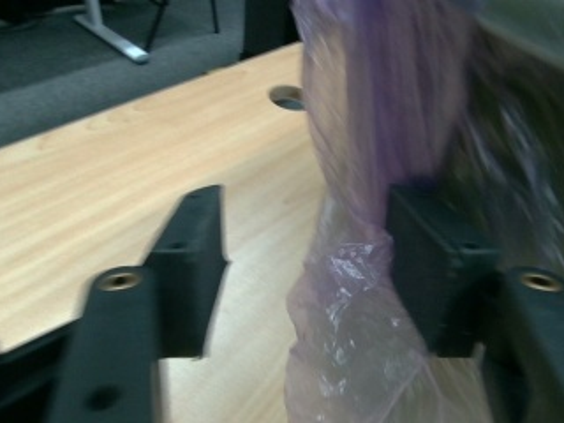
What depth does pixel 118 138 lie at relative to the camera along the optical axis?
0.32 metres

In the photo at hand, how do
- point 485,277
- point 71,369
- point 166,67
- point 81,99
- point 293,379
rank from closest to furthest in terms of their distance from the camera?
1. point 71,369
2. point 485,277
3. point 293,379
4. point 81,99
5. point 166,67

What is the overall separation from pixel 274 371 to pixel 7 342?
0.14 m

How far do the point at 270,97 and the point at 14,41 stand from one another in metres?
1.76

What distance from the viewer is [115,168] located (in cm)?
29.2

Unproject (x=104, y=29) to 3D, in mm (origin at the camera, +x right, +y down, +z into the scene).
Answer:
(-807, -830, 1716)

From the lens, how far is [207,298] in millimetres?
87

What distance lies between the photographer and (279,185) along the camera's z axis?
0.31 meters

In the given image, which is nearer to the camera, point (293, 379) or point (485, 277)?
point (485, 277)

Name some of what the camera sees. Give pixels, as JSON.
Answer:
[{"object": "bin wall", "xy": [554, 166]}]

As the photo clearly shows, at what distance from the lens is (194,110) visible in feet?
1.19

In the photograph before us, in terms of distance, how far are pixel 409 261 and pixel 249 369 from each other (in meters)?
0.14

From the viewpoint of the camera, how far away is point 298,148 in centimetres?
34.4

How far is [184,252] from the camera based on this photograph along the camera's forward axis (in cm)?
7.6

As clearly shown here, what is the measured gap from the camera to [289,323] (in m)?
0.23

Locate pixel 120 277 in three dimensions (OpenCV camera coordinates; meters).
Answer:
(-0.031, 0.013, 0.072)

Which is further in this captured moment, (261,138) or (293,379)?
(261,138)

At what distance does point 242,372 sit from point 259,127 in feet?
0.74
